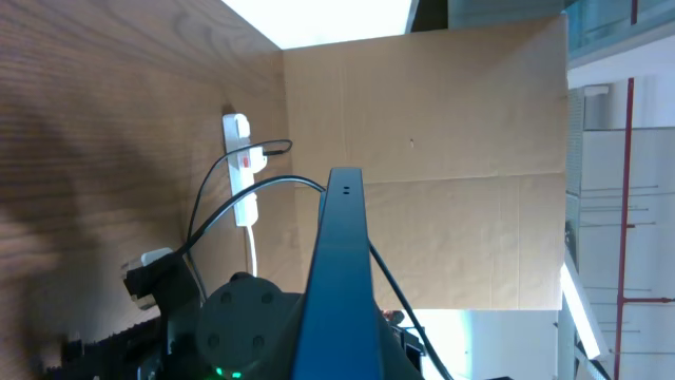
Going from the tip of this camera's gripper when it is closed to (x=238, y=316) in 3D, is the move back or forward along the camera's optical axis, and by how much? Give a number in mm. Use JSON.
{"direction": "forward", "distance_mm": 114}

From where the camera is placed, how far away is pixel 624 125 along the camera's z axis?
268.4 centimetres

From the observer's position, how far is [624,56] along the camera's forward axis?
7.522 ft

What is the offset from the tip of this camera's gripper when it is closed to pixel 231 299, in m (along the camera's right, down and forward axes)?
(-0.068, 0.036, 0.122)

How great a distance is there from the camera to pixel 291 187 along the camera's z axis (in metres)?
1.057

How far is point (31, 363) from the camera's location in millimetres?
265

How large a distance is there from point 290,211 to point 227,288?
0.809 m

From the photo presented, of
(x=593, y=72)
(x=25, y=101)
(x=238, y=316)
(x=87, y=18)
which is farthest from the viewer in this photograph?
(x=593, y=72)

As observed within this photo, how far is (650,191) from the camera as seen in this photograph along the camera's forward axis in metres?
2.716

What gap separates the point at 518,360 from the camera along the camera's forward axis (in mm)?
3227

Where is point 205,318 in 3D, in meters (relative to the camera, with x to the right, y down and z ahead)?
(-0.083, 0.079, 0.210)

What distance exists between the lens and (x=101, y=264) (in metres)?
0.335

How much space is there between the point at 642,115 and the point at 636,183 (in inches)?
21.25

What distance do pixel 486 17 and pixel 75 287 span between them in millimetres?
3302

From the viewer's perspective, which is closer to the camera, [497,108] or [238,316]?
[238,316]

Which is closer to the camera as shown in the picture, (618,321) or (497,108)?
(497,108)

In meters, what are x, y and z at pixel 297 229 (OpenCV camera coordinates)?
(-0.136, 0.126, 1.103)

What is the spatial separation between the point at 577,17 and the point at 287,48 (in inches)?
130.61

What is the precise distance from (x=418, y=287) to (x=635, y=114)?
273.0 cm

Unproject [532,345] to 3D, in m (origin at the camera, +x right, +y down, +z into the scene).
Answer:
(1.803, 1.459, 3.189)

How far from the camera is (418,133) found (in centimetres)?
96.3

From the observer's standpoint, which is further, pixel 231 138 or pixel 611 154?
pixel 611 154

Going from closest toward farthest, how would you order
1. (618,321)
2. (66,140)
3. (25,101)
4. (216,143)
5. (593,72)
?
(25,101)
(66,140)
(216,143)
(593,72)
(618,321)

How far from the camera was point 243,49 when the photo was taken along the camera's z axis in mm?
728

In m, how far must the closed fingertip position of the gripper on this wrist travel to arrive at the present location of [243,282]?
0.147

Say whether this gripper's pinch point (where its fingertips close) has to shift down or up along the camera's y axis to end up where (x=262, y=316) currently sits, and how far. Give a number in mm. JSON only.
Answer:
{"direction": "down", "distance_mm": 43}

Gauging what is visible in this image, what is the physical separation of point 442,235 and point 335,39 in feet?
2.078
